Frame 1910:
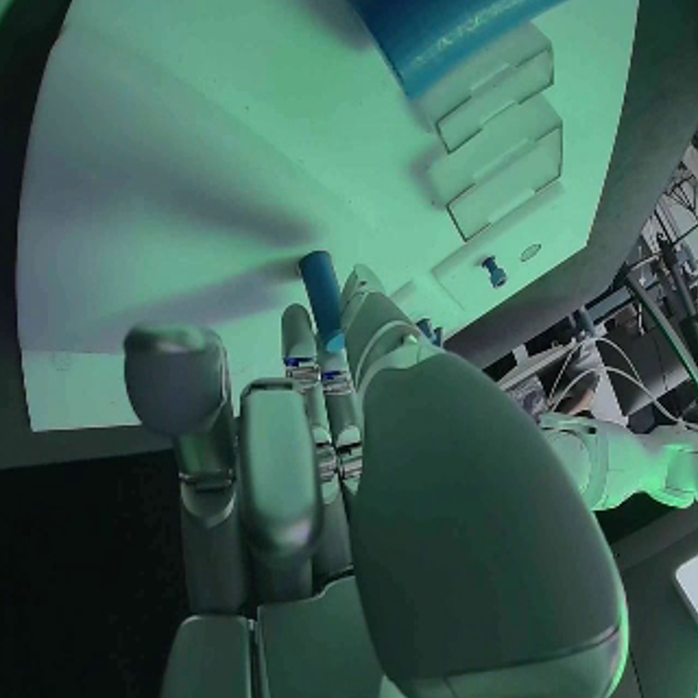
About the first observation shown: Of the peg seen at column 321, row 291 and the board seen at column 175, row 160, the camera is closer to the board.
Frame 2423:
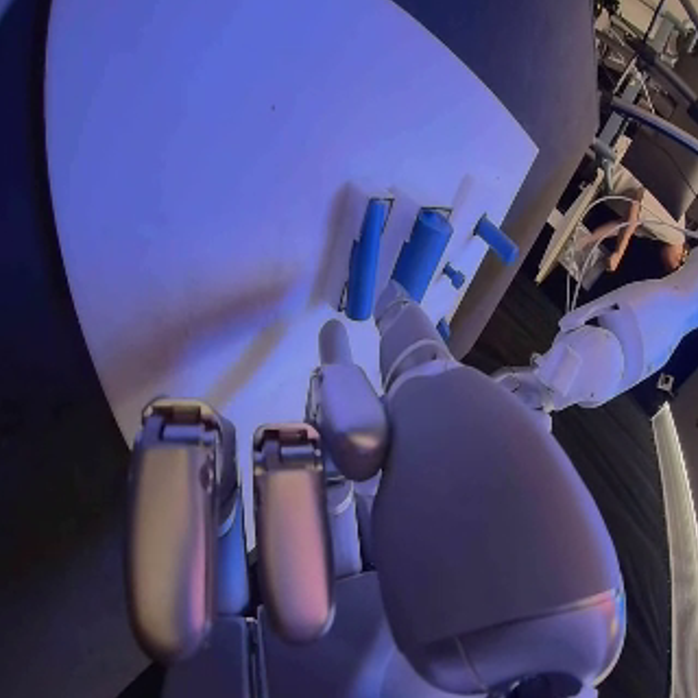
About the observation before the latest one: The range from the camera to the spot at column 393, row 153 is twelve centimetres.
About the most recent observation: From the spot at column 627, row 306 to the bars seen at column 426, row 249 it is thirty-four centimetres.
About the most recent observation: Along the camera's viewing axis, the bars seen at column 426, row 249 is sixteen centimetres out.
